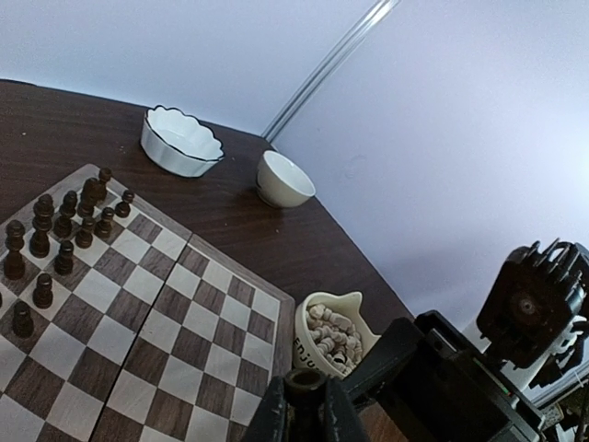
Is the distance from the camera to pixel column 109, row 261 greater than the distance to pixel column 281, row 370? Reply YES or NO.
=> NO.
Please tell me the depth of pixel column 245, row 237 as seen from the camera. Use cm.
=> 43.1 cm.
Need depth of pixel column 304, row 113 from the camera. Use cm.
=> 83.0 cm.
